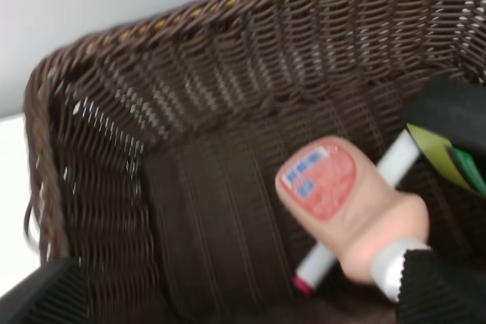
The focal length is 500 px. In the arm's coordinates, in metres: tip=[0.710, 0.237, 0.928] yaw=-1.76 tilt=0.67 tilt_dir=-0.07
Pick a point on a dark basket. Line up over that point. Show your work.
Dark basket: pixel (164, 120)
Spot straight below the gripper: (260, 275)
Error right in the image: about -0.063 m
Error up in the image: about 0.102 m
Image right, in the arm's axes = (cos(yaw), sin(yaw)) = (cos(-1.76), sin(-1.76)) = (-0.188, -0.982)
Image up, in the arm's axes = (-sin(yaw), cos(yaw)) = (0.982, -0.188)
Move = error right * image right + error up * image up = -0.063 * (-0.188, -0.982) + 0.102 * (0.982, -0.188) = (0.112, 0.043) m
New position = tip + move = (0.710, 0.237) + (0.112, 0.043) = (0.822, 0.280) m
Distance to move = sqrt(0.112^2 + 0.043^2) = 0.120 m
Lined up before the move (within 0.02 m)? 0.120 >= 0.02, so no
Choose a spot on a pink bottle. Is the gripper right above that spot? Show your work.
Pink bottle: pixel (330, 185)
Spot straight below the gripper: (260, 275)
Error right in the image: about 0.040 m
Error up in the image: about 0.046 m
Image right, in the arm's axes = (cos(yaw), sin(yaw)) = (cos(-1.76), sin(-1.76)) = (-0.188, -0.982)
Image up, in the arm's axes = (-sin(yaw), cos(yaw)) = (0.982, -0.188)
Move = error right * image right + error up * image up = 0.040 * (-0.188, -0.982) + 0.046 * (0.982, -0.188) = (0.038, -0.048) m
New position = tip + move = (0.710, 0.237) + (0.038, -0.048) = (0.748, 0.189) m
Distance to move = sqrt(0.038^2 + (-0.048)^2) = 0.061 m
Lined up (within 0.02 m)? 0.061 >= 0.02, so no
